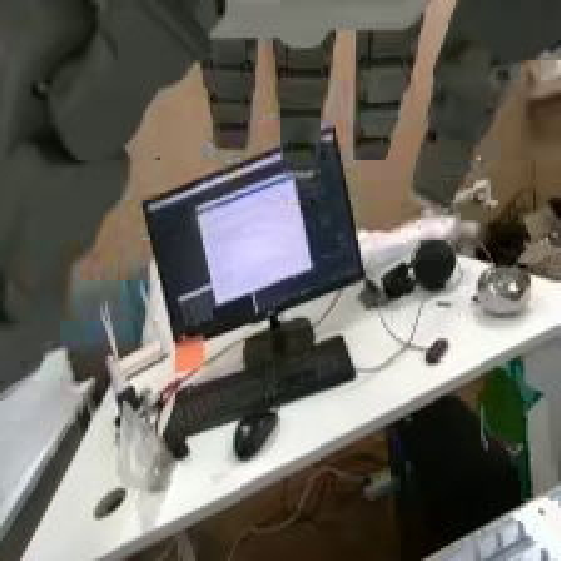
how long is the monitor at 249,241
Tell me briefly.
Maybe 54 centimetres.

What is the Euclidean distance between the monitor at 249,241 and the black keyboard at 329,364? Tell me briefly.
Best guess: 33 centimetres.

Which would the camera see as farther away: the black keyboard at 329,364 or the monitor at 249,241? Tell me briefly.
The monitor sits farther back.

